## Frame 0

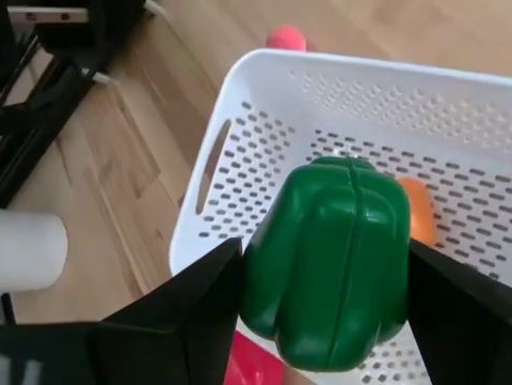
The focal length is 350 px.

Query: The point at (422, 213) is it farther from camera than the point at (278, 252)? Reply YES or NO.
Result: YES
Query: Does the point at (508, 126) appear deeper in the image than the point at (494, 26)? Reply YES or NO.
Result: NO
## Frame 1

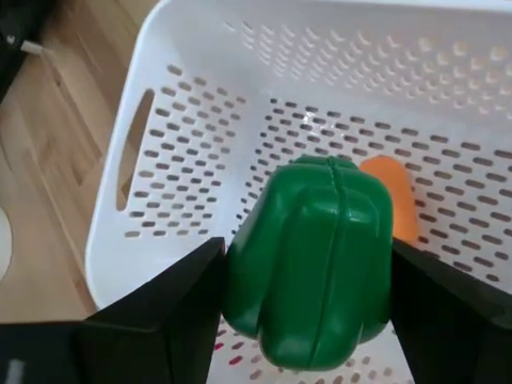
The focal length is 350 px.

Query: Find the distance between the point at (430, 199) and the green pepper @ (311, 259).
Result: 11.4 cm
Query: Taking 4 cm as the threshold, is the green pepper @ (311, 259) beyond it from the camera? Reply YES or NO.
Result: YES
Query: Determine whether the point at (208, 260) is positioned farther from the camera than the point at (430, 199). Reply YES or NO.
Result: NO
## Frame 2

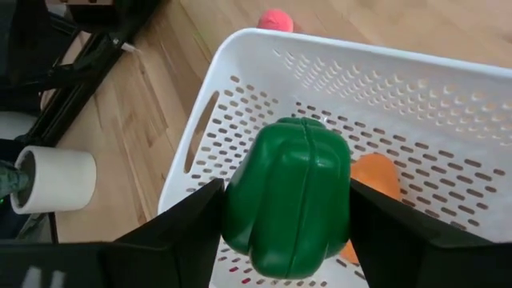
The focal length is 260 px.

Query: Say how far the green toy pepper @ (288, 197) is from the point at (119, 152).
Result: 35.8 cm
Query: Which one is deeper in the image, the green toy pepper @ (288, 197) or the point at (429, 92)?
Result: the point at (429, 92)
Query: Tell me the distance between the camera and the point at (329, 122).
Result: 21.1 cm
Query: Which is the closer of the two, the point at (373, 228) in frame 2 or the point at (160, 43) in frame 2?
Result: the point at (373, 228) in frame 2
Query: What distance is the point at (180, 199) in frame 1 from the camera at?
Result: 20.5 cm
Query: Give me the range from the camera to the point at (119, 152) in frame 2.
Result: 37.0 cm
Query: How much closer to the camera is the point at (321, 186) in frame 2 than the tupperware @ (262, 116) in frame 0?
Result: 15.5 cm
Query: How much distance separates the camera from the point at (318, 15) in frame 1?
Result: 12.3 cm
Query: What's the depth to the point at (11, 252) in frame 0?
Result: 39.2 cm
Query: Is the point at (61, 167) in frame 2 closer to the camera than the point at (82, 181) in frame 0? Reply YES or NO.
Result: YES
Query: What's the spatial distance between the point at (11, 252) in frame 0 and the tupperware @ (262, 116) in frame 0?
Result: 32.6 cm
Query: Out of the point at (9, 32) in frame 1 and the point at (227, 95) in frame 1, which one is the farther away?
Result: the point at (9, 32) in frame 1
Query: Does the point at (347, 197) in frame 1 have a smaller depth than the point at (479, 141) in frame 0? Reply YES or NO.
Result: YES
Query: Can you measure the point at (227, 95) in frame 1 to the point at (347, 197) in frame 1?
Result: 14.3 cm
